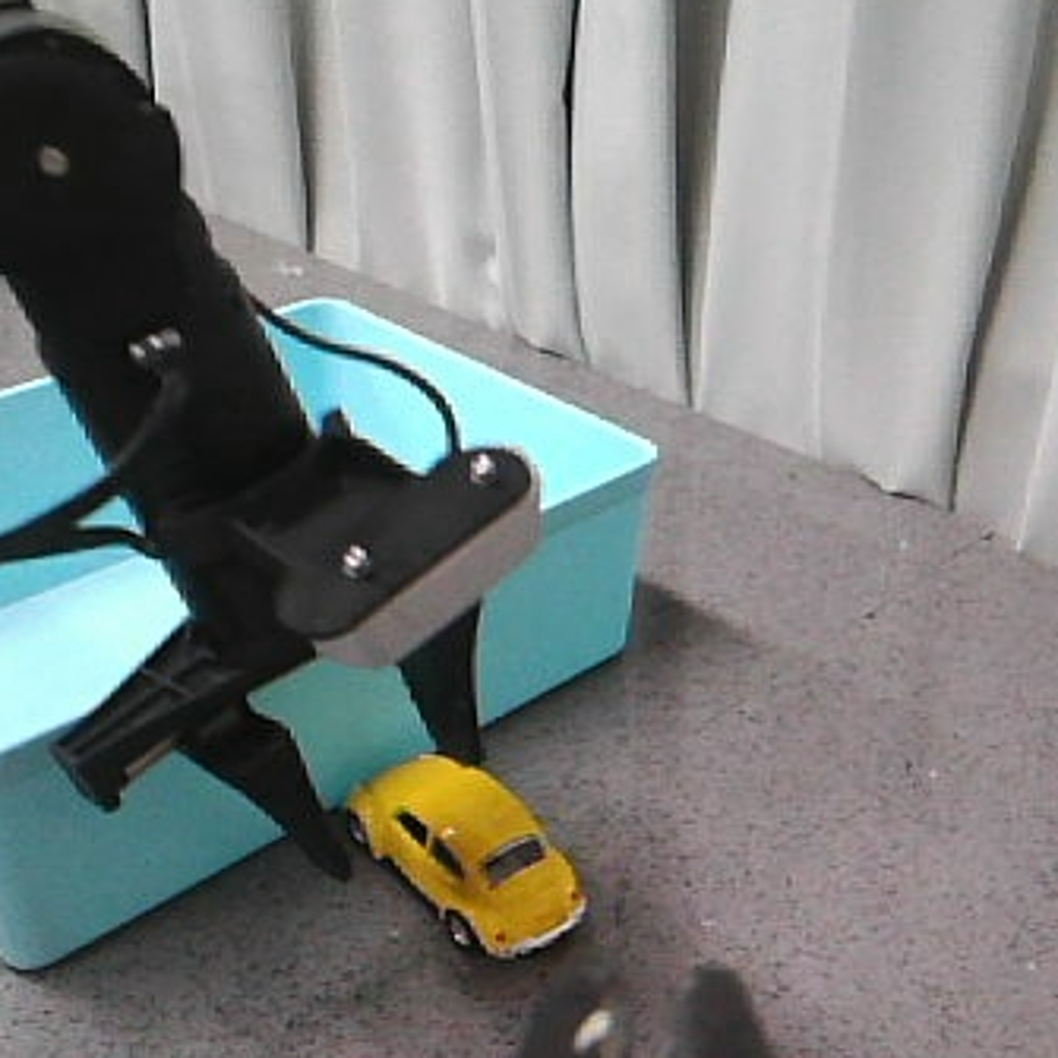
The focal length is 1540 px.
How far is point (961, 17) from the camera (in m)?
0.71
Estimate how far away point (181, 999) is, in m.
0.53
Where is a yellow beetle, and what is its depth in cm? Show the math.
Location: (440, 816)
Endpoints: (427, 894), (522, 802)
Size in pixels = √((522 - 427)² + (894 - 802)²) = 132 px
True size ≈ 4.7 cm
Distance from the camera = focal length · true size / size in pixels = 1540 · 4.7 / 132 = 54.8 cm
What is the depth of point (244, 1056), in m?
0.51
